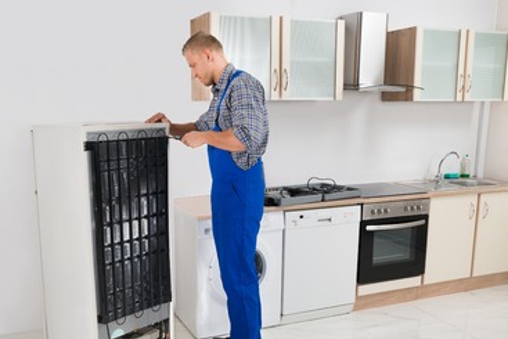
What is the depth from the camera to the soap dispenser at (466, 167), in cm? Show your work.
Edge pixels: (465, 154), (465, 177)
Physical size across the line of sight: about 19.6 cm
Size in pixels = 177 - 154 = 23 px
Focal length: about 540 px
Distance = focal length * physical size / size in pixels = 540 * 19.6 / 23 = 460.2 cm
